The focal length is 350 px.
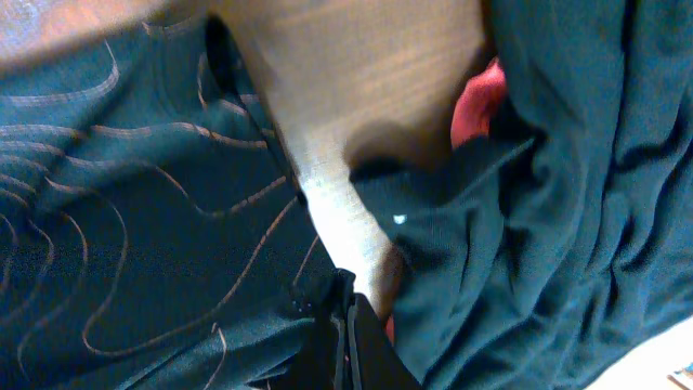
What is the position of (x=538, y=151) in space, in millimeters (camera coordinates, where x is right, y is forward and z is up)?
(80, 144, 17)

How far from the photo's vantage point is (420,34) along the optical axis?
0.15m

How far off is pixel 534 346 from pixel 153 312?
242 mm

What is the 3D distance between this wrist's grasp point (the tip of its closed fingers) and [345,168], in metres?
0.09

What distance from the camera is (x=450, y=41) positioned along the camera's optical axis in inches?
6.29

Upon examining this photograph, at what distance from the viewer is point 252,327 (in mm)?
183

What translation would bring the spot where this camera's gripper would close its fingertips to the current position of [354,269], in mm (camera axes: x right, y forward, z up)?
(7, 106, -8)

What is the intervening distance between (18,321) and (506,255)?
0.24 m

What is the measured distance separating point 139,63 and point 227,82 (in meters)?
0.03

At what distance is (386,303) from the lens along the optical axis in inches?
8.63

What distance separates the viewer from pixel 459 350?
0.22 meters

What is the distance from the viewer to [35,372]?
6.43 inches

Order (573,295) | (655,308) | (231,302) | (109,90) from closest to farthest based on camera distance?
(109,90)
(231,302)
(573,295)
(655,308)

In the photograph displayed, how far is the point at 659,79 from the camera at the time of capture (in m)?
0.18

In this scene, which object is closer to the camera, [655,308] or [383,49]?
[383,49]

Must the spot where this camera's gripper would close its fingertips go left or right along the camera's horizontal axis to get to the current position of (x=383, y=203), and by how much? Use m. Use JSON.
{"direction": "right", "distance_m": 0.019}

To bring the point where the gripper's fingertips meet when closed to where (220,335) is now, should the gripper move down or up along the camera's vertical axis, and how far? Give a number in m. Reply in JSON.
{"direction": "down", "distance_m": 0.038}

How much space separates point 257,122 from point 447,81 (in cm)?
9.2

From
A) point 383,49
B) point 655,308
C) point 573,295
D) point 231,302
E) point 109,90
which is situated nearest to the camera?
point 109,90

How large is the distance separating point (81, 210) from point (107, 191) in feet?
0.04

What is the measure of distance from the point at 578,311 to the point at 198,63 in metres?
0.30

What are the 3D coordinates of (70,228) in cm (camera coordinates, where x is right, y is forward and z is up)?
(-11.4, 14.5, -1.4)

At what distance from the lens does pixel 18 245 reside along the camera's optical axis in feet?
0.47

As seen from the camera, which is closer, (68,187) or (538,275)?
(68,187)

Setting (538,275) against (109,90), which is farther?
(538,275)

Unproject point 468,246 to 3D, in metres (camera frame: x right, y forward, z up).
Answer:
(0.062, 0.173, -0.026)

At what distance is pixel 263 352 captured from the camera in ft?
0.62
